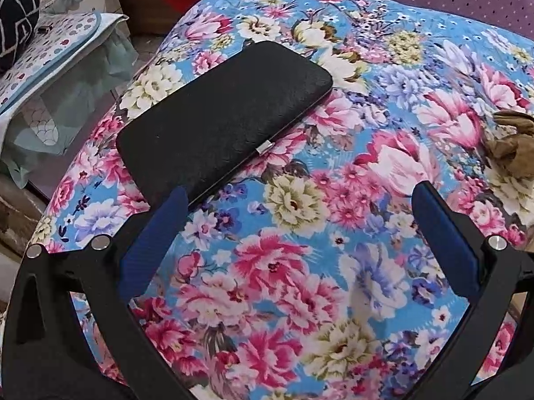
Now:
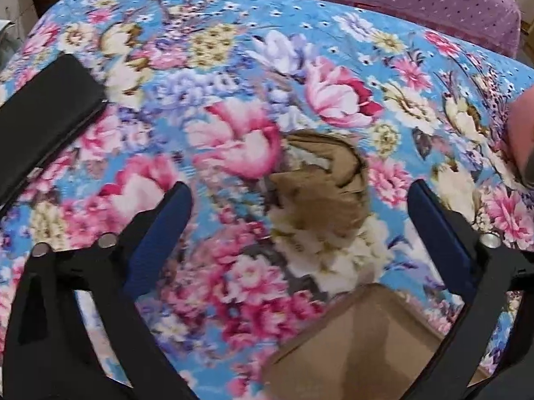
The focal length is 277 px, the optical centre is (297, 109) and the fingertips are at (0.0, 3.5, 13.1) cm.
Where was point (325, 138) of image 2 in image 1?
[520, 115]
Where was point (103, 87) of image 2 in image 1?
[327, 72]
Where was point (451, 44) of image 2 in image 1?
out of view
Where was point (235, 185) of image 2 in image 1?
[461, 152]
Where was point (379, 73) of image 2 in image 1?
[521, 77]
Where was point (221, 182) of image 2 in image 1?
[451, 150]
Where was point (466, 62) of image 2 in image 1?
out of view
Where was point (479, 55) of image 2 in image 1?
out of view
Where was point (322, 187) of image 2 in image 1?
[533, 142]
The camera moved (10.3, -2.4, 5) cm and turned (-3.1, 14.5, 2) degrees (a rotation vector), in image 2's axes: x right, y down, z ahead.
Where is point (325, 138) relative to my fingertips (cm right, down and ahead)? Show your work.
Match in image 1: (520, 115)
Lens distortion: too large to triangulate
Depth by eye ≈ 13.8 cm
Right of the camera = (x - centre x) * depth / focal length = (325 - 297) * 13.8 / 277 = 1.4 cm
Down from the camera = (y - centre y) * depth / focal length = (138 - 109) * 13.8 / 277 = 1.4 cm
Offset = (right, down, depth) - fingertips = (1.4, 1.4, 13.8) - (0.0, 3.5, 13.1) = (1.4, -2.1, 0.7) cm
Would closing now pinch that exact spot? maybe
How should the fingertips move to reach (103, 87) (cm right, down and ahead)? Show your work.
Match in image 1: (327, 72)
Lens distortion: too large to triangulate
Depth by eye ≈ 15.5 cm
Right of the camera ≈ -13.4 cm
Down from the camera ≈ -1.5 cm
Offset = (right, down, depth) - fingertips = (-13.4, -1.5, 15.5) - (0.0, 3.5, 13.1) = (-13.4, -5.0, 2.4) cm
Would closing now pinch that exact spot? no
